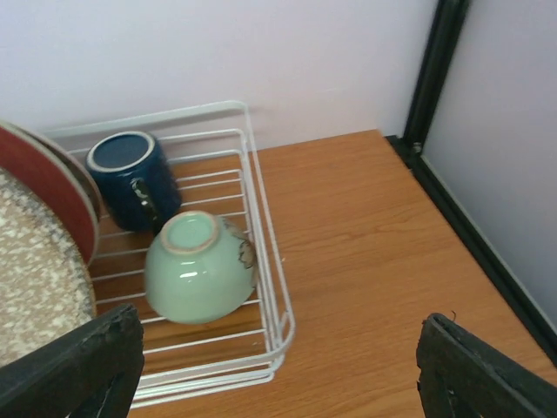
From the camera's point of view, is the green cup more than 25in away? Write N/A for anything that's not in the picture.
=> nope
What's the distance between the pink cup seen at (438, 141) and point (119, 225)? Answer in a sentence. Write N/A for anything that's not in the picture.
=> N/A
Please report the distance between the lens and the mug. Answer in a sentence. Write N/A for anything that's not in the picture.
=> That's 14in.
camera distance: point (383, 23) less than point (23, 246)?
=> nope
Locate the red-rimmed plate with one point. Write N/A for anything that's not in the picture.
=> (52, 196)
